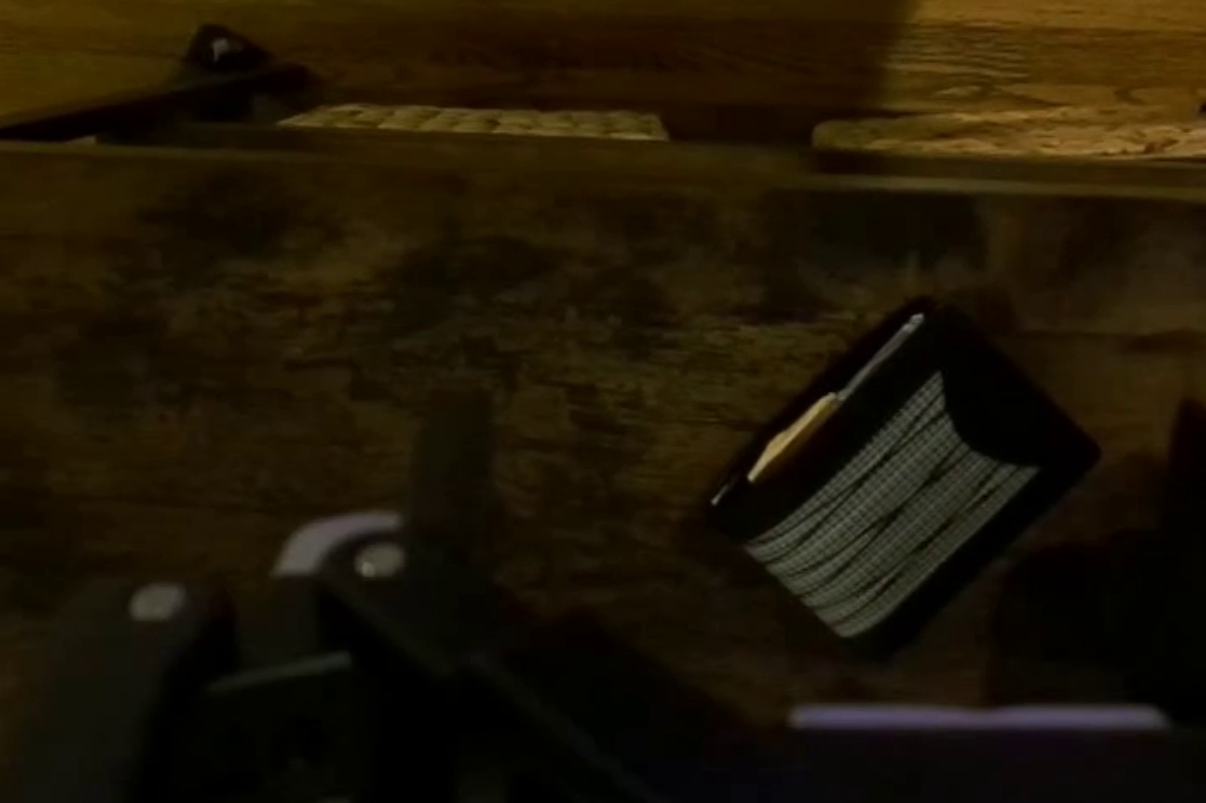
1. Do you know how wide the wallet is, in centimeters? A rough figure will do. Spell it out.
eleven centimetres
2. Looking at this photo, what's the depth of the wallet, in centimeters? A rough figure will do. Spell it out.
forty-three centimetres
